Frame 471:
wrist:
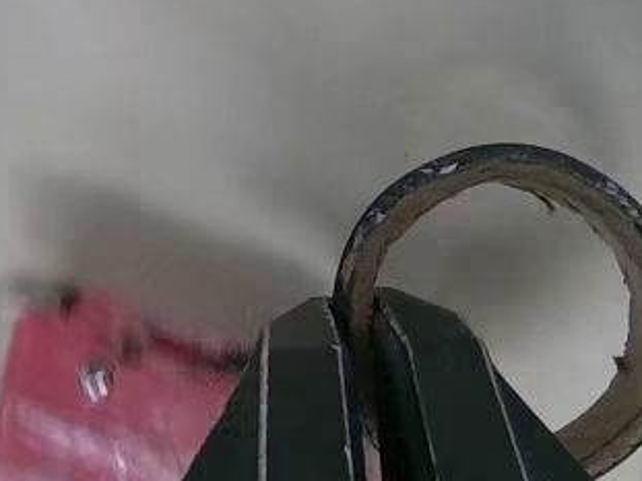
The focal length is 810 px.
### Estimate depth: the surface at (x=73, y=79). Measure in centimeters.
11.0

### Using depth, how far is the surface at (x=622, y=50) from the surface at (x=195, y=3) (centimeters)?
5.9

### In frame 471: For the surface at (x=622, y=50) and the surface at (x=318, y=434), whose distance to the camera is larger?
surface at (x=622, y=50)

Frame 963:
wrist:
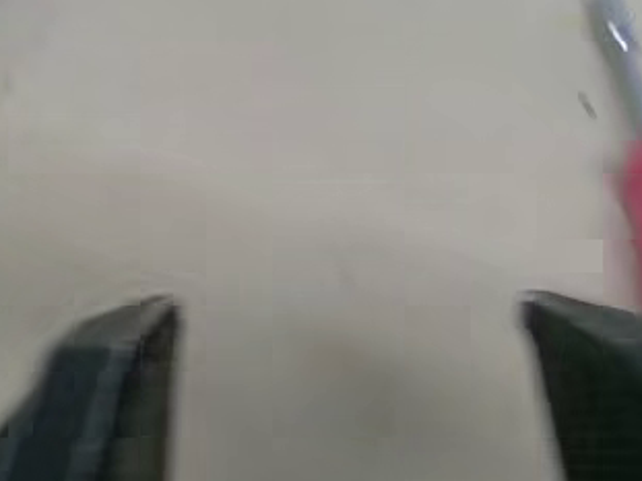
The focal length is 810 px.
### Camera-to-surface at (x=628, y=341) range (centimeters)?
7.6

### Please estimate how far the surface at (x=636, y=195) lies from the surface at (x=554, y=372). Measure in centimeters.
13.3

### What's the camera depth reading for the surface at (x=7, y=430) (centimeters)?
6.6

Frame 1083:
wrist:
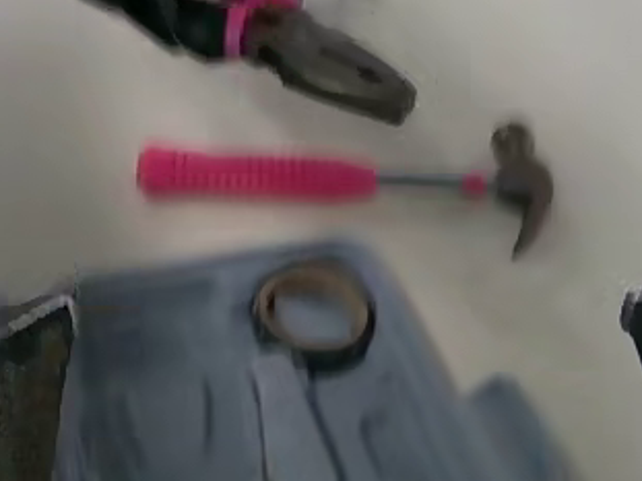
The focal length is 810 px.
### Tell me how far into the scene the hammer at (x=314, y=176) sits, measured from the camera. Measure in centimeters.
34.0

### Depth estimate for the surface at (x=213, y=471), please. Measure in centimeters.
24.3

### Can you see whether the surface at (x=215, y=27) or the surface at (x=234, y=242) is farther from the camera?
surface at (x=234, y=242)

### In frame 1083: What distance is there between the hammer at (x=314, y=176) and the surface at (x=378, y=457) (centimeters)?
13.0

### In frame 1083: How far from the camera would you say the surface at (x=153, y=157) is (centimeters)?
33.6

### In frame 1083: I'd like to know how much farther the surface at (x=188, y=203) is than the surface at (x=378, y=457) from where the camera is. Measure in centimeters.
8.4

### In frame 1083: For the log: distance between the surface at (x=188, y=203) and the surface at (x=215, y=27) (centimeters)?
10.5

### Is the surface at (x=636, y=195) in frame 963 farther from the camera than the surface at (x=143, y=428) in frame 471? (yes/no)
yes

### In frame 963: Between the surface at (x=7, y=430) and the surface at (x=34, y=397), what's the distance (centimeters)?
0.4

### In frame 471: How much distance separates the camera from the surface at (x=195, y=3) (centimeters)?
11.0

